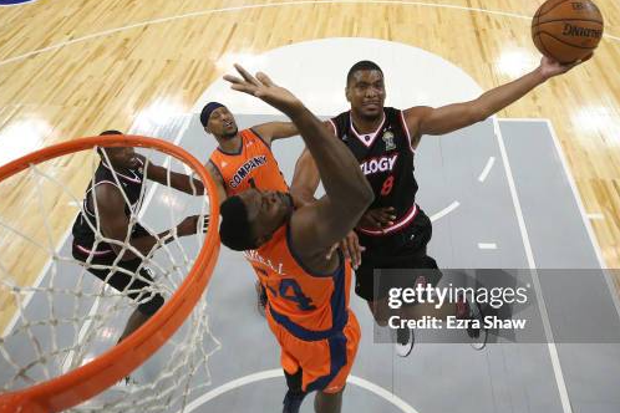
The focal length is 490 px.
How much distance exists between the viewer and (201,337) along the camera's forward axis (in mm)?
2106

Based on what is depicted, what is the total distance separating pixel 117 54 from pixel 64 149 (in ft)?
15.7

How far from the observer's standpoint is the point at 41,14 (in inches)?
289

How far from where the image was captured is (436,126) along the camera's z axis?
9.14ft

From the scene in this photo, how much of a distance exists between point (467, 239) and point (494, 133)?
150 centimetres

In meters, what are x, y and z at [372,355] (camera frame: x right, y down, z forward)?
(0.41, 0.97, 3.20)

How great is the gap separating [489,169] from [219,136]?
8.52ft

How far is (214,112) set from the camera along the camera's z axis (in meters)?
3.10

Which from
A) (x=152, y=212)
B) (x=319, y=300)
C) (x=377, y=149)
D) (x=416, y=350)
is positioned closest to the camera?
(x=319, y=300)

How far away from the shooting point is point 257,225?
5.81ft

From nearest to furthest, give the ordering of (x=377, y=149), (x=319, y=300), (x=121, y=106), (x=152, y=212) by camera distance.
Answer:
(x=319, y=300) < (x=377, y=149) < (x=152, y=212) < (x=121, y=106)

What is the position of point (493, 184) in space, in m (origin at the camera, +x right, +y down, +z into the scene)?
(1.60, -0.19, 4.34)

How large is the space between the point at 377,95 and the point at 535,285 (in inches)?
76.1

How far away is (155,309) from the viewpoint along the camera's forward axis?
9.05 ft

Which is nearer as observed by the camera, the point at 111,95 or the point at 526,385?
the point at 526,385

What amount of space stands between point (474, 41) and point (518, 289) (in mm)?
3850

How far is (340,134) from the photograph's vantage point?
2783 millimetres

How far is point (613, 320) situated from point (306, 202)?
231 cm

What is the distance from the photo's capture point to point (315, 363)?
7.50 feet

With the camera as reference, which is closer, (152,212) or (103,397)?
(103,397)

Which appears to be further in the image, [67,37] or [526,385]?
[67,37]

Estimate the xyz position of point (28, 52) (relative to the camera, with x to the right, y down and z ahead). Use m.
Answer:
(-3.71, -2.02, 6.54)

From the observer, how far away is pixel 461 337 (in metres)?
3.26
